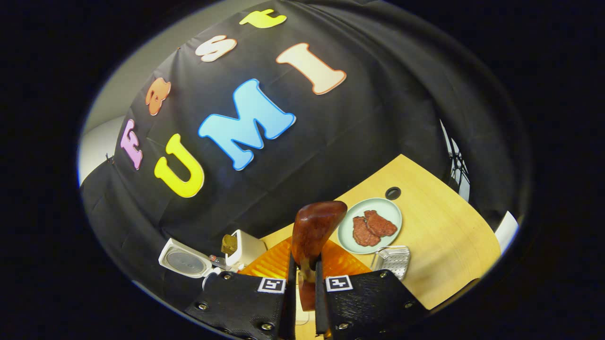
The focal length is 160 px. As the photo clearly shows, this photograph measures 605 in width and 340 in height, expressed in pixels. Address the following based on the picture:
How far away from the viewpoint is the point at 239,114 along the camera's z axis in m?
0.463

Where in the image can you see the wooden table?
(439, 241)

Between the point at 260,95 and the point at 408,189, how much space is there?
599mm

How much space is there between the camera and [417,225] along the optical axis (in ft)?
0.945

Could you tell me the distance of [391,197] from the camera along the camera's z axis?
0.416m

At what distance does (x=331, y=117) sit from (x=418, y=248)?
538 millimetres

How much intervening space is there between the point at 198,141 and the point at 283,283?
1.983 feet

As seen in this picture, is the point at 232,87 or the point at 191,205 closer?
the point at 232,87

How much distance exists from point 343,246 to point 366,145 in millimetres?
427

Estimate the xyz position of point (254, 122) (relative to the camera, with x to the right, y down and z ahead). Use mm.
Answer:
(-171, -202, 485)

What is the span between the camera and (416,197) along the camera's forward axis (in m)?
0.346

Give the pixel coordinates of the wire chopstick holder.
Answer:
[392, 260]

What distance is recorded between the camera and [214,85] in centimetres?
39.1

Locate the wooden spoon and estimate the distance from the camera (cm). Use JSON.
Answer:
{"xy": [315, 226], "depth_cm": 7.6}

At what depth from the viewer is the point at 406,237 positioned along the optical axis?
0.943 feet

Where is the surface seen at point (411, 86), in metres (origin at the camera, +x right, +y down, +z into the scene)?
(0.452, -0.409, 0.394)

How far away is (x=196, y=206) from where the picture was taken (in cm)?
58.1

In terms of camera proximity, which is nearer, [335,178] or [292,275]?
[292,275]

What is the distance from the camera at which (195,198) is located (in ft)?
1.850

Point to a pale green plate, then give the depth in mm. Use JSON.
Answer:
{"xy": [392, 211], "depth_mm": 370}

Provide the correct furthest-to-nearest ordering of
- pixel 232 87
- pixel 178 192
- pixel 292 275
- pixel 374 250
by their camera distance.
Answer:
1. pixel 178 192
2. pixel 232 87
3. pixel 374 250
4. pixel 292 275
